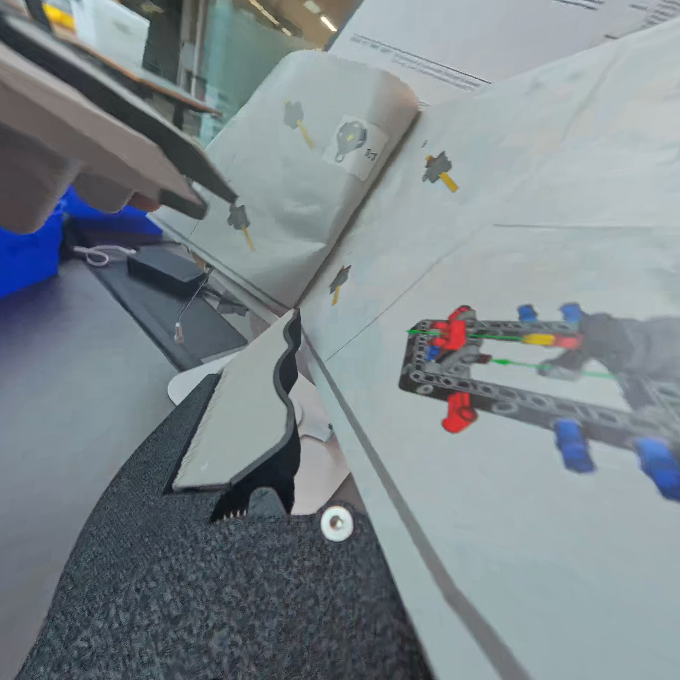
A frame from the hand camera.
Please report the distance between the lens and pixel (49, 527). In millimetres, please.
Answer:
Roughly 205 millimetres.
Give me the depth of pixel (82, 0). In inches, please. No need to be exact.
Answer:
Roughly 108 inches from the viewpoint.
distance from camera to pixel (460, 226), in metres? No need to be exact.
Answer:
0.12 metres, roughly.
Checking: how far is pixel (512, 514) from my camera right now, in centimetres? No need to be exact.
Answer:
Depth: 5 centimetres.
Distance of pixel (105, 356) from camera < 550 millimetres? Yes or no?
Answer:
yes
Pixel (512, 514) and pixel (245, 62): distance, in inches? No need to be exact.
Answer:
Looks like 245 inches.
